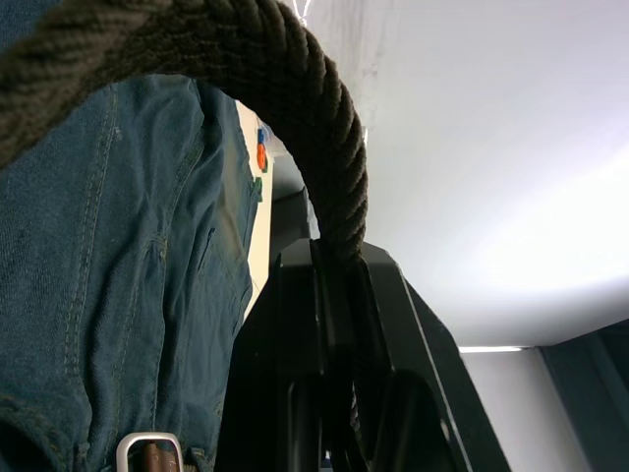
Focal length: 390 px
Input: I'd like the distance from the camera to the surface at (296, 117). [m]
Output: I'd say 0.072 meters.
Input: Checking: how far is the buckle near (149, 450) from my camera right now (m)?
Output: Its depth is about 0.205 meters.
Input: What's the depth to the surface at (605, 146) (m)?
Output: Roughly 1.005 meters.
Input: Tell me the distance between the camera and the surface at (329, 181). [m]
Output: That's 0.076 meters.
